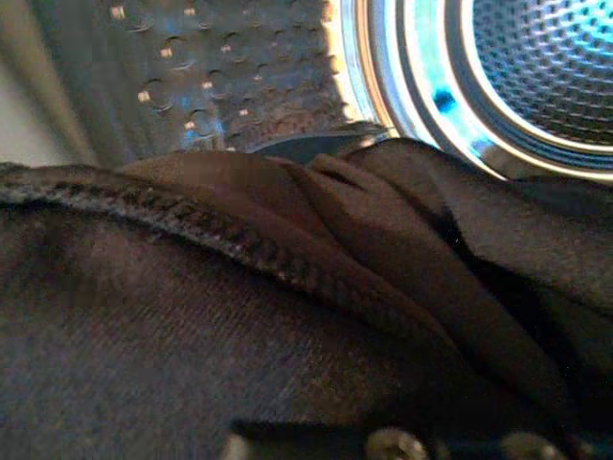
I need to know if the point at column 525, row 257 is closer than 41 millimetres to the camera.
no
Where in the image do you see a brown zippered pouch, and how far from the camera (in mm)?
The camera can't see the brown zippered pouch from here.
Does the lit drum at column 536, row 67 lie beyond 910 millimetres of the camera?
no
